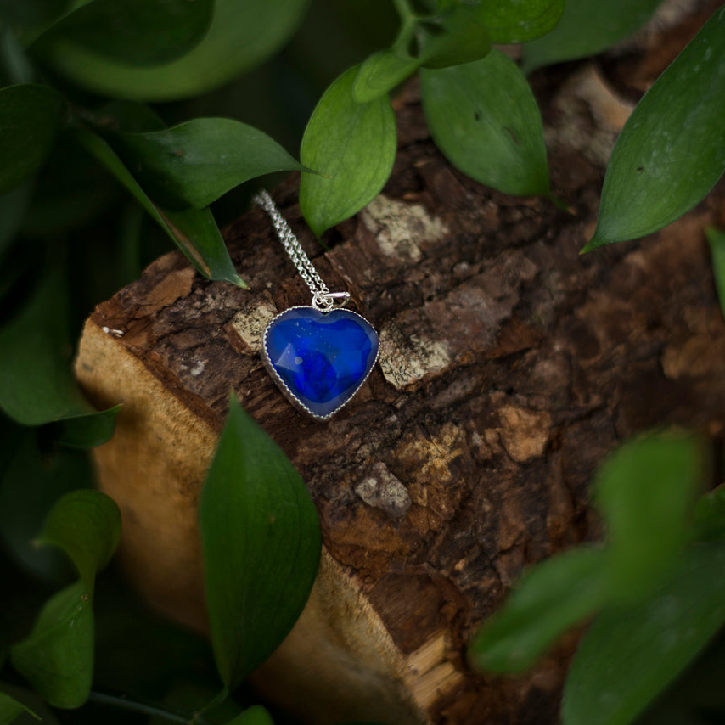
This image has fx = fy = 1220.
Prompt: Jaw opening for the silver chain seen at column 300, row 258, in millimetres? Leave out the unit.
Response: 2

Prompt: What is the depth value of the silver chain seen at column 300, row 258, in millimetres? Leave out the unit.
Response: 196

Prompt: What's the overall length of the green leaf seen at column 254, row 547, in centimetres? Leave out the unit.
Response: 4.0

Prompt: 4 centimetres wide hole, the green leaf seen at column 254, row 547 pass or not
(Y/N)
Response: Y

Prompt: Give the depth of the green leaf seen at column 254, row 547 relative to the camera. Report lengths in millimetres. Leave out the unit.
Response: 168

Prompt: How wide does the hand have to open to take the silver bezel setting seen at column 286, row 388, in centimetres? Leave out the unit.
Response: 1.7

